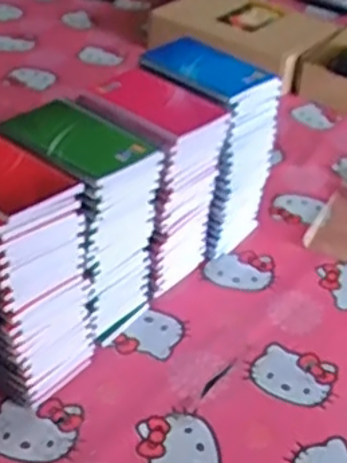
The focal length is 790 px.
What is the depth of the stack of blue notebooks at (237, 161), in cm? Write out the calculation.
Edges: (182, 37), (249, 234)
Physical size ≈ 23.7 cm
Size in pixels = √((249 − 182)² + (234 − 37)²) = 208 px
Distance = focal length × physical size / size in pixels = 790 × 23.7 / 208 = 90.0 cm
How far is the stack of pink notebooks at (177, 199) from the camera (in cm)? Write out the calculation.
Edges: (125, 71), (203, 262)
Physical size ≈ 21.8 cm
Size in pixels = √((203 − 125)² + (262 − 71)²) = 206 px
Distance = focal length × physical size / size in pixels = 790 × 21.8 / 206 = 83.6 cm
